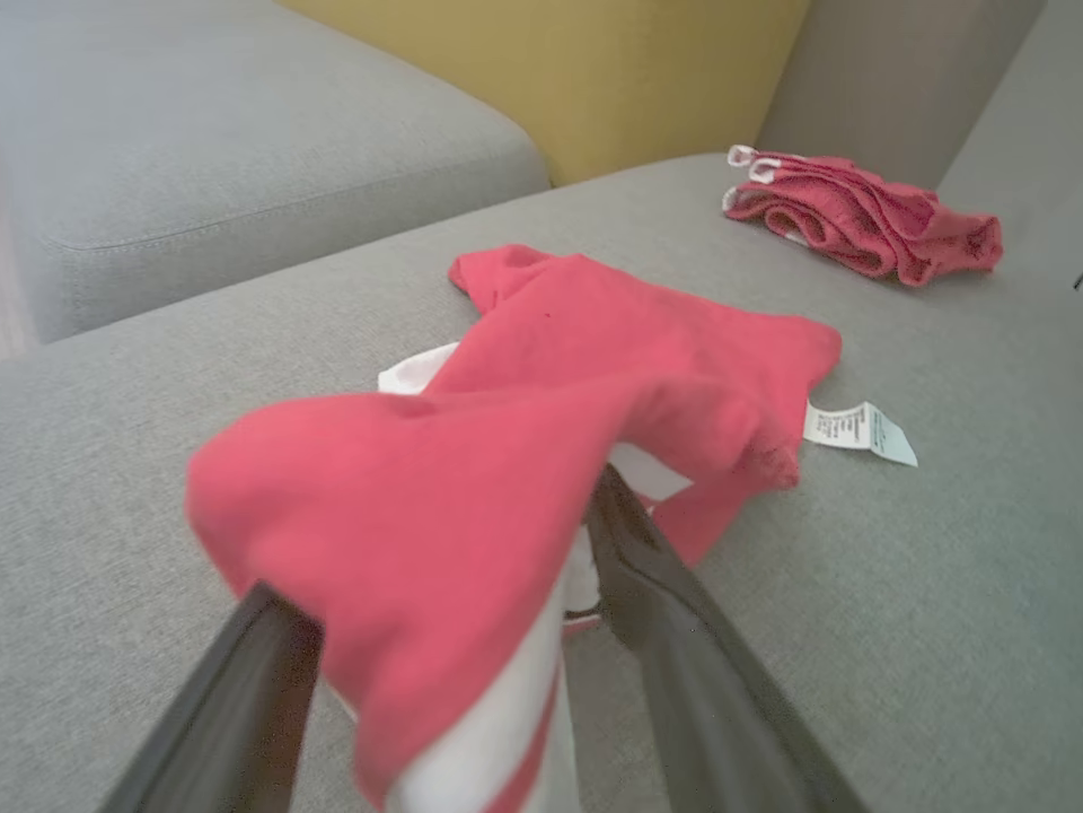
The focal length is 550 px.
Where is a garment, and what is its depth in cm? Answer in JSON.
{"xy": [879, 224], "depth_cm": 35.7}
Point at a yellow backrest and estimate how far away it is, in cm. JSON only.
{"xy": [633, 80], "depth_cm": 60.9}
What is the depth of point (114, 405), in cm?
26.1
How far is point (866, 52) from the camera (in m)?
0.654
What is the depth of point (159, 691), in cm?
17.1
